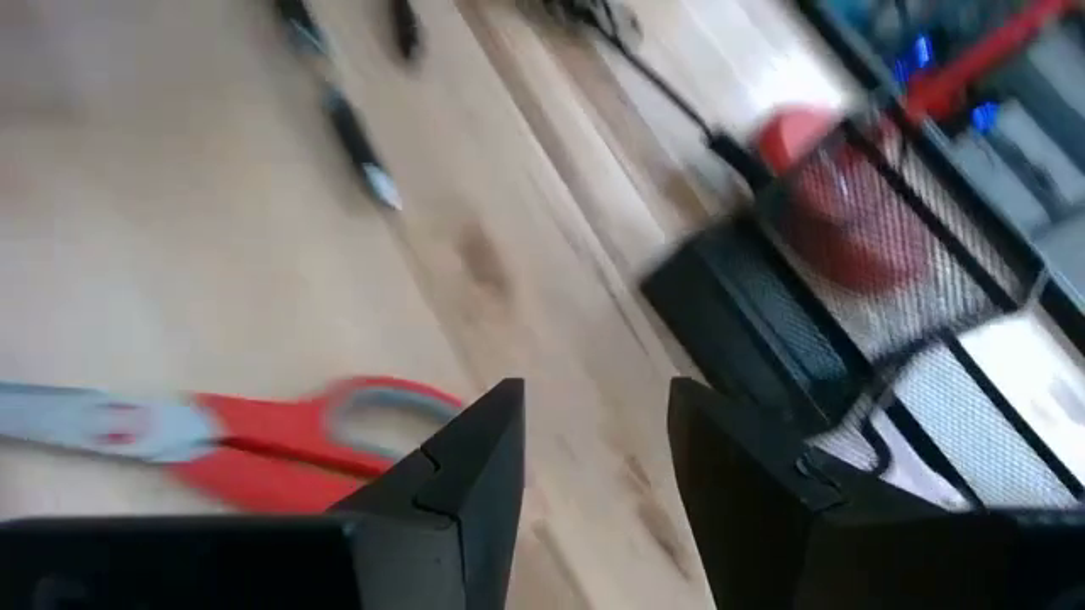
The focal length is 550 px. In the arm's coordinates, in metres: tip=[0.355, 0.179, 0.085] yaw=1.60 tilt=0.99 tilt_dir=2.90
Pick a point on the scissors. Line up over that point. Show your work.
Scissors: pixel (222, 431)
Going straight down, the gripper lands at: (477, 505)
Gap right in the picture ≈ -0.080 m
Gap up in the picture ≈ 0.010 m
Picture right, in the arm's axes = (cos(yaw), sin(yaw)) = (cos(1.60), sin(1.60)) = (-0.029, 1.000)
Picture up, in the arm's axes = (-sin(yaw), cos(yaw)) = (-1.000, -0.029)
Move = gap right × picture right + gap up × picture up = -0.080 × (-0.029, 1.000) + 0.010 × (-1.000, -0.029) = (-0.008, -0.080) m
Target = tip + move = (0.355, 0.179) + (-0.008, -0.080) = (0.347, 0.099) m
Distance to move = √((-0.008)² + (-0.080)²) = 0.080 m
Lined up to begin with (within 0.02 m)? 0.080 ≥ 0.02, so no
